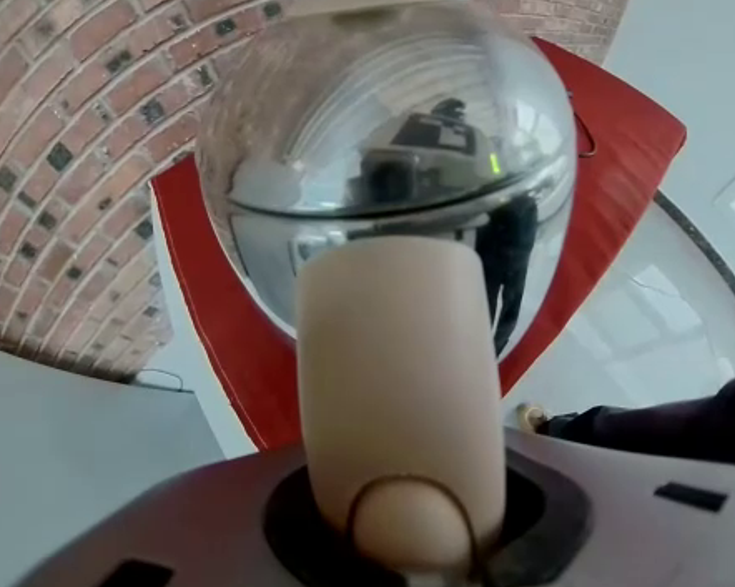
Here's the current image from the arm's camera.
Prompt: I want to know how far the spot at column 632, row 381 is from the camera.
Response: approx. 714 millimetres

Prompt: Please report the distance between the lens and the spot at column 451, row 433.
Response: approx. 56 millimetres

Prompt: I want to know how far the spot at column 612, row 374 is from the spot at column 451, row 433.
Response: approx. 1293 millimetres

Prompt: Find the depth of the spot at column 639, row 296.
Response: approx. 773 millimetres

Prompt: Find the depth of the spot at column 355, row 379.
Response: approx. 63 millimetres

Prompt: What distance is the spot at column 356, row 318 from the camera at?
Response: approx. 66 millimetres

